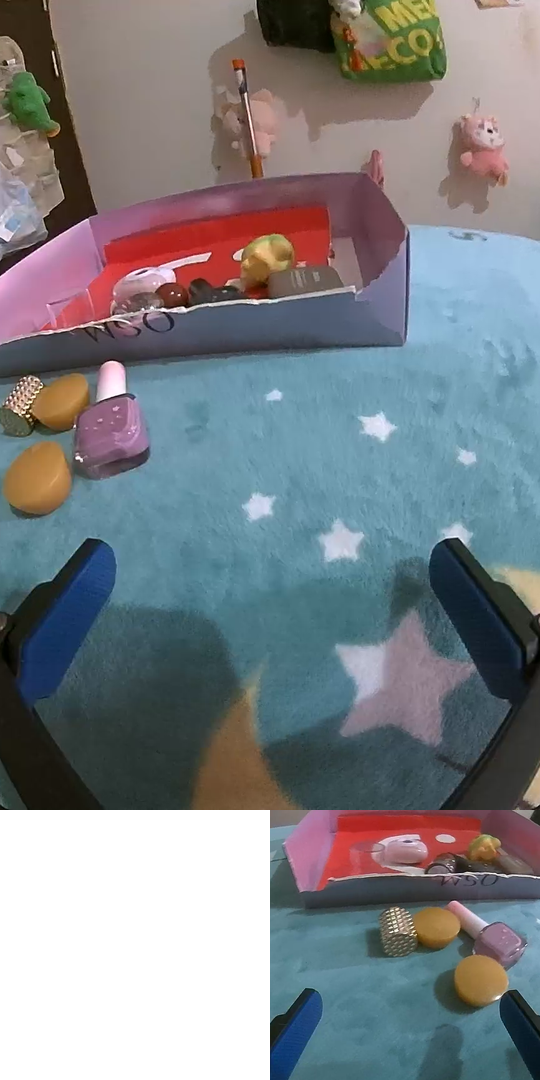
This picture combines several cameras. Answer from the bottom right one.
how long is the thing, the gold studded cylinder near [397, 932]
I need it in inches.
1.5 in
Check whether the gold studded cylinder near [397, 932] measures more than 1.8 in from side to side.
no
